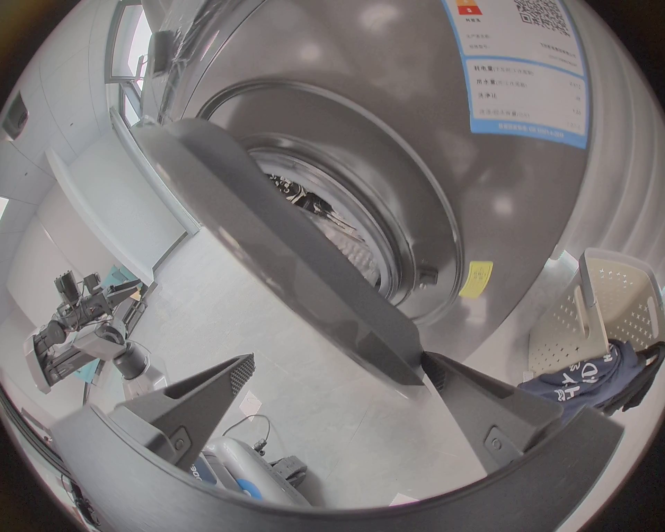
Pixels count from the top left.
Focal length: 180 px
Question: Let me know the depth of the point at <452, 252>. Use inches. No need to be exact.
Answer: Depth: 5 inches.

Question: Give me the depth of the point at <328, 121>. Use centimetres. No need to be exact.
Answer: About 10 centimetres.

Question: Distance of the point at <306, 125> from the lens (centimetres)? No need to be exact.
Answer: The camera is 11 centimetres from the point at <306, 125>.

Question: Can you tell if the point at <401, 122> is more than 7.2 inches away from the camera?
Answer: No

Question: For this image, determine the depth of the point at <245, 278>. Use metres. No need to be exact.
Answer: I'd say 1.16 metres.

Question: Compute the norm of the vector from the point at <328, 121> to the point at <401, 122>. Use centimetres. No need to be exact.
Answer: Estimated: 5 centimetres.

